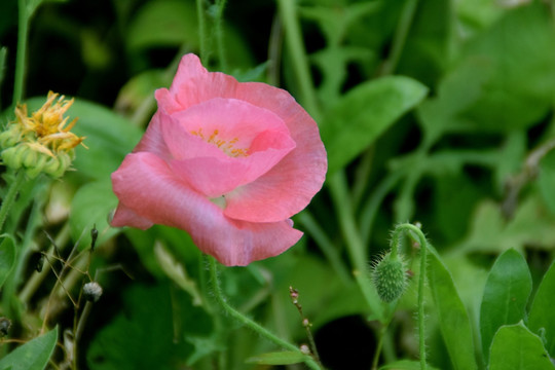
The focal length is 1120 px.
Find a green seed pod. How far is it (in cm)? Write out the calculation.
Location: (390, 278)
Opposite edges: (390, 252), (390, 301)
Span in the image = 301 - 252 = 49 px
True span ≈ 1.6 cm
Depth = focal length * true span / span in the image = 1120 * 1.6 / 49 = 36.6 cm
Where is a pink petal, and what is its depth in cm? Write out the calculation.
Location: (194, 214)
Opposite edges: (112, 175), (279, 253)
Span in the image = sqrt((279 - 112)^2 + (253 - 175)^2) = 184 px
True span ≈ 5.4 cm
Depth = focal length * true span / span in the image = 1120 * 5.4 / 184 = 32.9 cm
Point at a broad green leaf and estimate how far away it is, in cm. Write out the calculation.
Location: (504, 295)
Opposite edges: (484, 355), (519, 253)
Span in the image = sqrt((519 - 484)^2 + (355 - 253)^2) = 108 px
True span ≈ 3.7 cm
Depth = focal length * true span / span in the image = 1120 * 3.7 / 108 = 38.4 cm
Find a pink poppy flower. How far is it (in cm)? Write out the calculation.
Location: (222, 165)
Opposite edges: (121, 165), (325, 165)
Span in the image = 325 - 121 = 204 px
True span ≈ 6.2 cm
Depth = focal length * true span / span in the image = 1120 * 6.2 / 204 = 34.0 cm
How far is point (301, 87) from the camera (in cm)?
57.2
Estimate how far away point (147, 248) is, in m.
0.486
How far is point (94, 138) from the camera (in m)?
0.484
